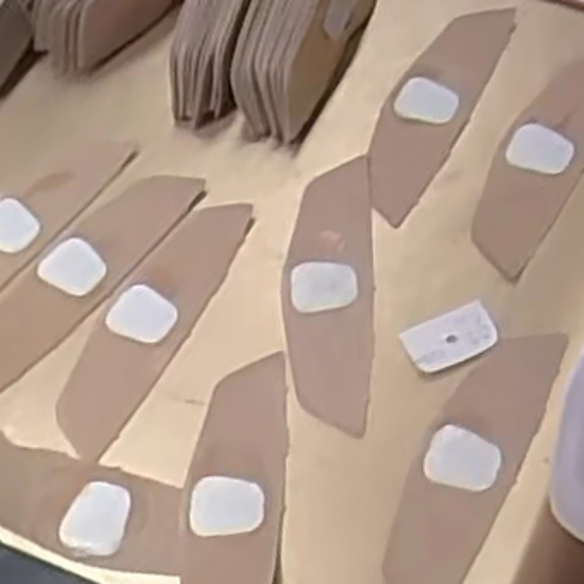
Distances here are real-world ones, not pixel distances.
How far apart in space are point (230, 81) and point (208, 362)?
0.184m

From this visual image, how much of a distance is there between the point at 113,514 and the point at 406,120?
0.299 metres

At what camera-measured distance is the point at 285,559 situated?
53.3cm

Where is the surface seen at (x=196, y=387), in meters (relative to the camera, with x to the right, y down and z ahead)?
(-0.053, 0.053, 0.591)

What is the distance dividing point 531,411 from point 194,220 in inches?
9.08

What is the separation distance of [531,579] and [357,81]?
335 mm

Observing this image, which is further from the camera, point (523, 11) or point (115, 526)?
point (523, 11)

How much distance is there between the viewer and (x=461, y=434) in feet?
1.836

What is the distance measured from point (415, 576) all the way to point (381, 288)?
171mm

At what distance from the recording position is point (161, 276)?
24.78 inches

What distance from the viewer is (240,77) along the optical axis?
669 mm

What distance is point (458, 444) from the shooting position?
557 mm

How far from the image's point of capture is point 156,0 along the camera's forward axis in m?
0.726

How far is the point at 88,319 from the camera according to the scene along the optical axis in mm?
621

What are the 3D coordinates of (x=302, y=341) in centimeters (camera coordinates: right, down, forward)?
(0.6, 2.8, 60.2)

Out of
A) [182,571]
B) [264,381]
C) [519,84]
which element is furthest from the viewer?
[519,84]

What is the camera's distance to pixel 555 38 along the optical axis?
0.686m

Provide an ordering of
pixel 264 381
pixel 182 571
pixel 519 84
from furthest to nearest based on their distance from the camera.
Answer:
pixel 519 84
pixel 264 381
pixel 182 571

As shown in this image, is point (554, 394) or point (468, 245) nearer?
point (554, 394)

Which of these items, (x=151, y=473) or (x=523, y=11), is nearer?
(x=151, y=473)

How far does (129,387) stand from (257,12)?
0.242m

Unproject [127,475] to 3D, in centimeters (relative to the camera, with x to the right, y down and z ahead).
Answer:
(-8.7, 9.7, 56.7)

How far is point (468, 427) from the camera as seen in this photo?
563 millimetres
